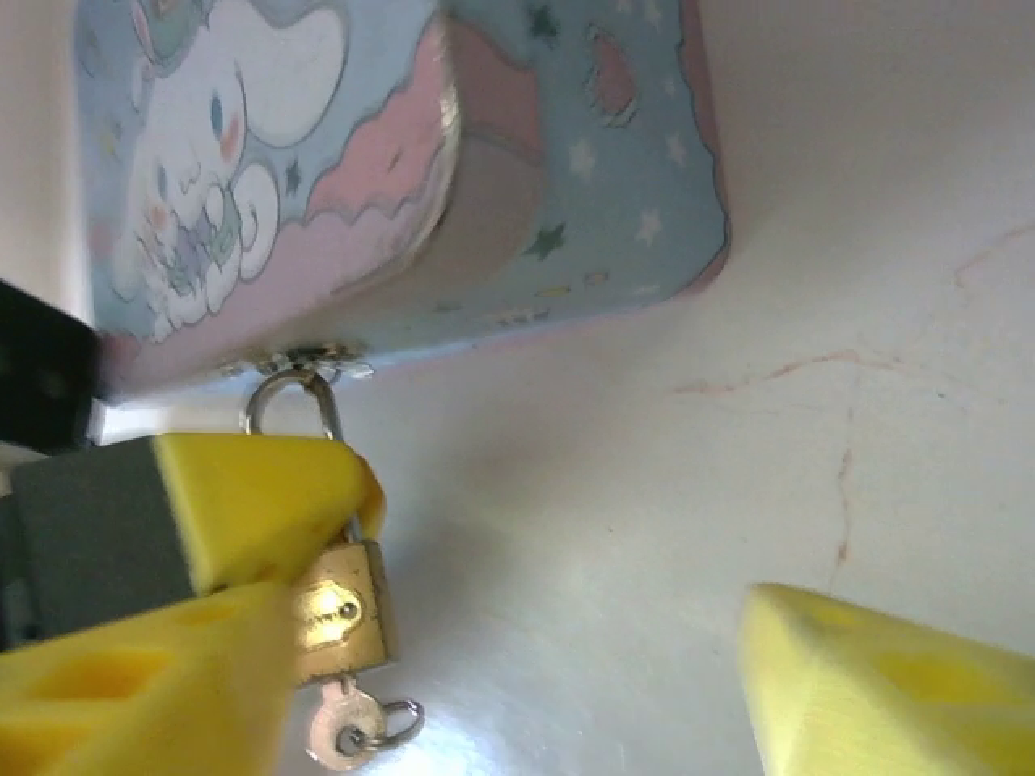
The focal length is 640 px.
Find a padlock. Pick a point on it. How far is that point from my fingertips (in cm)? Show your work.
Where the fingertips would meet: at (523, 615), depth ≈ 9.4 cm
Padlock: at (343, 602), depth ≈ 13.0 cm
Forward = object depth - fingertip depth = 13.0 - 9.4 = 3.6 cm
Right of the fingertips ≈ -3.6 cm
Down from the fingertips ≈ 1.0 cm
Distance = sqrt(forward^2 + right^2 + down^2) = sqrt(3.6^2 + (-3.6)^2 + 1.0^2) = 5.2 cm
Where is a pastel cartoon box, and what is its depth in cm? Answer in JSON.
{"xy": [390, 178], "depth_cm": 8.5}
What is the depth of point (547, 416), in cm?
16.1
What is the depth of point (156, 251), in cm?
15.2
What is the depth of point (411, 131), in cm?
8.2
